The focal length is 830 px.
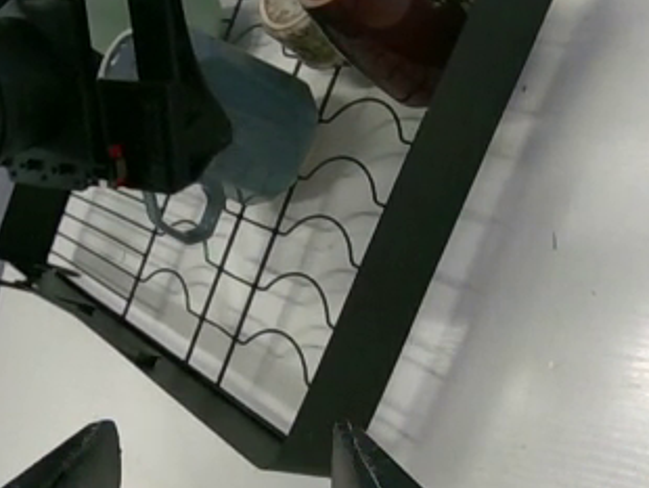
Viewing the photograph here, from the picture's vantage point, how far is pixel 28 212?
68.7 centimetres

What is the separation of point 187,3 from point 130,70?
0.221 meters

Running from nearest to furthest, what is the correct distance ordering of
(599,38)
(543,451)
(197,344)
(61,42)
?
(61,42), (543,451), (599,38), (197,344)

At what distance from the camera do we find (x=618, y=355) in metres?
0.365

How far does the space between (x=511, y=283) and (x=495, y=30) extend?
0.390 ft

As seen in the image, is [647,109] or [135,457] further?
[135,457]

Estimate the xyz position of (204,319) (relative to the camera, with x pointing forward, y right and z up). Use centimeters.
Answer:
(53.6, -8.0, -5.0)

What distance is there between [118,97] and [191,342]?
0.710 feet

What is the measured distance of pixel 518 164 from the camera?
42.9 cm

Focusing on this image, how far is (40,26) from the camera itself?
34.8 centimetres

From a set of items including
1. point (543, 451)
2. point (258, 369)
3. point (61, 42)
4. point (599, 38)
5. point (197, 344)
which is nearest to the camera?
point (61, 42)

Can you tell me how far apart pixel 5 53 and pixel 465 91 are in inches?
8.07

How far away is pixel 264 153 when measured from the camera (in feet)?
1.588

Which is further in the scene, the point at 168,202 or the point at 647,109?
the point at 168,202

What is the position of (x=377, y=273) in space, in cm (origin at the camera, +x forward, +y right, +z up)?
(39.3, 2.4, -1.4)

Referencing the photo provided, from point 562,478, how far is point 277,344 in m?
0.191

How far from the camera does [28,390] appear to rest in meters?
0.717

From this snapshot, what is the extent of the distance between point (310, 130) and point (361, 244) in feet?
0.264

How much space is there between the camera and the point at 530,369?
0.391 metres

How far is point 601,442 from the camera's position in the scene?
35.9 cm

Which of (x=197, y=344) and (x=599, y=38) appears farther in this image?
(x=197, y=344)

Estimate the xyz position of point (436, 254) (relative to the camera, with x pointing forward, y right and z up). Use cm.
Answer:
(42.1, 5.5, -0.6)

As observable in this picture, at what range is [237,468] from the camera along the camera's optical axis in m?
0.506
